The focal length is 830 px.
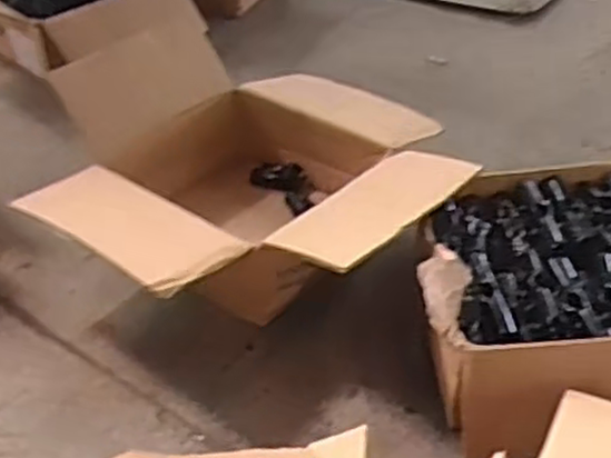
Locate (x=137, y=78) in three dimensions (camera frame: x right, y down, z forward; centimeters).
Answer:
(-25.0, -22.4, 123.3)

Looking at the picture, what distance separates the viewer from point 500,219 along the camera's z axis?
3.353 feet

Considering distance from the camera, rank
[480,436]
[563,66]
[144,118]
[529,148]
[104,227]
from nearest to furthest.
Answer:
1. [480,436]
2. [104,227]
3. [144,118]
4. [529,148]
5. [563,66]

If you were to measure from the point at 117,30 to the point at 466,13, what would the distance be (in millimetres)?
705

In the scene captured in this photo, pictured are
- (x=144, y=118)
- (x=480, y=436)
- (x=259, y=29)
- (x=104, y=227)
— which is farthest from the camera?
(x=259, y=29)

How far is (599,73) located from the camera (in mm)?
1516

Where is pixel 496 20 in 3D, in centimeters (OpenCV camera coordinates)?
(38.3, -41.7, 167.7)

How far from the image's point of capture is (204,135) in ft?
4.130

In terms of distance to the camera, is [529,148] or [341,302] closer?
[341,302]

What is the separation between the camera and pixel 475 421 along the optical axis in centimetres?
85.2

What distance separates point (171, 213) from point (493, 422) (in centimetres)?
46.0

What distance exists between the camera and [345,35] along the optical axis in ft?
5.575

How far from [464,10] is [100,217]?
103.0 centimetres

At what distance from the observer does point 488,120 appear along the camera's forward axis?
1.439 m

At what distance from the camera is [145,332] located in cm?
107.1

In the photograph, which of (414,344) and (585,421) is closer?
(585,421)

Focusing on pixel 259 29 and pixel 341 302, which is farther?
pixel 259 29

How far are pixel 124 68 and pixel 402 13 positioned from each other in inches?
29.07

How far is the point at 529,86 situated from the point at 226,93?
57.2cm

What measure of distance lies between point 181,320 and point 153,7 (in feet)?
2.454

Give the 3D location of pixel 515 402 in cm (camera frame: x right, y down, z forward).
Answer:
(21.3, 17.7, 84.0)

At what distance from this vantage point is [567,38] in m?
1.601

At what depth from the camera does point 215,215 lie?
1285 mm
